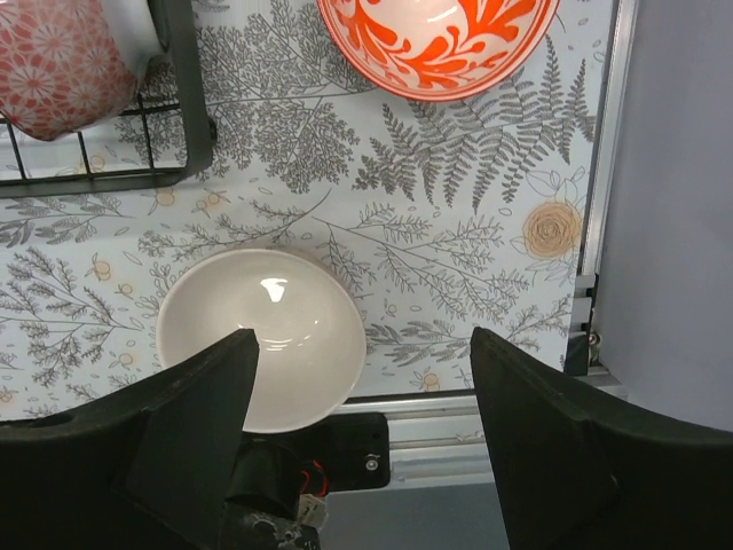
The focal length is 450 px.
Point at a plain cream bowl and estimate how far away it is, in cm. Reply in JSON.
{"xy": [276, 292], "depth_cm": 30.8}
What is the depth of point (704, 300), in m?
0.27
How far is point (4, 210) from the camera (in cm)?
27.8
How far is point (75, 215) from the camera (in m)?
0.28
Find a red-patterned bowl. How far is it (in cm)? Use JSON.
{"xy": [428, 50], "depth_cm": 24.4}
